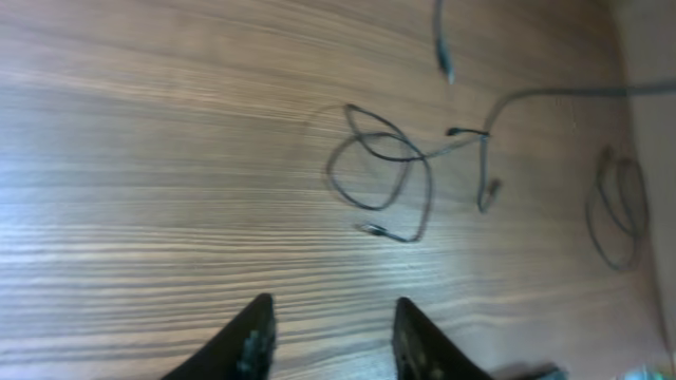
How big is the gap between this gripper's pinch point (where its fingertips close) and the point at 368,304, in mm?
327

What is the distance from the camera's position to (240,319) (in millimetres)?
75

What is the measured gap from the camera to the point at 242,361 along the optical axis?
6.5 centimetres

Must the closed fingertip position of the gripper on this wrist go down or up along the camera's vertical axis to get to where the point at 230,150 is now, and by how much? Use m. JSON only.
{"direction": "up", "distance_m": 0.076}

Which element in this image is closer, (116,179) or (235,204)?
(116,179)

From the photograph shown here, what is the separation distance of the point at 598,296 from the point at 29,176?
2.720ft

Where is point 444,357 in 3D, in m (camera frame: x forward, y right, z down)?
(0.061, 0.019, 0.030)

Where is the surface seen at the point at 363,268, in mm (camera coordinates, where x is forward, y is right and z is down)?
(408, 30, 93)

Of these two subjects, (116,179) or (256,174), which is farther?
(256,174)

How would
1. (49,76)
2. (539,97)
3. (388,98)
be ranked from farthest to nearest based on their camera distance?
(539,97) → (388,98) → (49,76)

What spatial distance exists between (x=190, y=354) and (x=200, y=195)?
148 millimetres

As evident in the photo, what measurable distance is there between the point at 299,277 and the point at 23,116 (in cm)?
28.3

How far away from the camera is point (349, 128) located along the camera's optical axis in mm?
426

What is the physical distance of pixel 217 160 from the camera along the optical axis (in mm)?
348

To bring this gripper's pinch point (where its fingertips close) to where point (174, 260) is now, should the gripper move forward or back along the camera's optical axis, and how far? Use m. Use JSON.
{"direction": "forward", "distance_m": 0.223}

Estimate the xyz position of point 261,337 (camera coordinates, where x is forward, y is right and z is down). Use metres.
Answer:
(0.079, -0.018, 0.034)

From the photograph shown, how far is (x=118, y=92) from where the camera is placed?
317 mm

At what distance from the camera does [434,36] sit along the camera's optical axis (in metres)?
0.519

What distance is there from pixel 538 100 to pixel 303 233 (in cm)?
51.3

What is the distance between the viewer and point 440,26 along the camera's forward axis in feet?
1.735

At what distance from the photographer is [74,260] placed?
284mm

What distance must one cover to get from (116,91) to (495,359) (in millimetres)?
570

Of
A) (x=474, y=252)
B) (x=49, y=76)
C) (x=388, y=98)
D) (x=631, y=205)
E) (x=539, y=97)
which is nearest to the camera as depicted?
(x=49, y=76)

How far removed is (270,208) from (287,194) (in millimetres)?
25

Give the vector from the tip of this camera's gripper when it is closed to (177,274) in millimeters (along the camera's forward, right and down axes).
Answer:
(223, -149, 45)

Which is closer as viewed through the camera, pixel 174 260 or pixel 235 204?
pixel 174 260

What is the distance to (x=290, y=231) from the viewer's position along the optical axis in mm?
374
